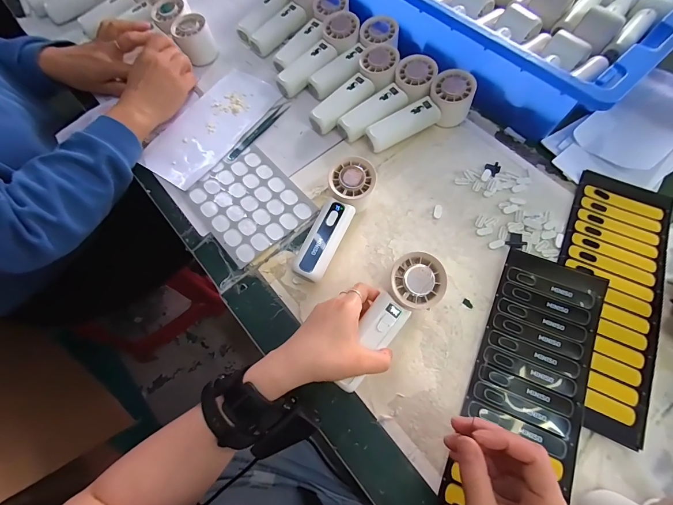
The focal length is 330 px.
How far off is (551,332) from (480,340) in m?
0.078

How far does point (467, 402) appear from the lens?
0.336 meters

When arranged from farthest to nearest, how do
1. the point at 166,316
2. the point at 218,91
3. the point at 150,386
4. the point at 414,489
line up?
the point at 166,316 > the point at 150,386 > the point at 218,91 > the point at 414,489

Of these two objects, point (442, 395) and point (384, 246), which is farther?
point (384, 246)

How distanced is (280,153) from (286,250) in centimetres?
16.2

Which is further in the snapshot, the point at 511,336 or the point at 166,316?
the point at 166,316

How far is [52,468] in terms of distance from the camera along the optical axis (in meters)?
0.518

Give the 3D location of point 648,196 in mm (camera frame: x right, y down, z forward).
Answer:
(414, -75, 434)

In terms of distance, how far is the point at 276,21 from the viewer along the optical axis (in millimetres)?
584

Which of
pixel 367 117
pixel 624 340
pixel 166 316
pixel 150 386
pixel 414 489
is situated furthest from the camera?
pixel 166 316

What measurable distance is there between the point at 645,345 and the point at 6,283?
2.680 ft

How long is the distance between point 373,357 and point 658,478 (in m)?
0.291

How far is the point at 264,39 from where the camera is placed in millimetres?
573

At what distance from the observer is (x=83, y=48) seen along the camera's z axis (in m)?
0.521

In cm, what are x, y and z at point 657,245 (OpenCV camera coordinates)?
(39.4, -0.8, 40.1)

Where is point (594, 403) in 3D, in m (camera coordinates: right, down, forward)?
(0.257, 0.150, 0.326)

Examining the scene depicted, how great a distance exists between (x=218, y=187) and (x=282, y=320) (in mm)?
216

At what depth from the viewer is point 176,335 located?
105.4 cm

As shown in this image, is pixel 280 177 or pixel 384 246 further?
pixel 280 177

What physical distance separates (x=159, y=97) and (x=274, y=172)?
7.97 inches

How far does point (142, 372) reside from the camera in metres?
1.075

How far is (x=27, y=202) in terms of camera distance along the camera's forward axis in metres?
0.377

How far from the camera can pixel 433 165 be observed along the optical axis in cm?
46.3
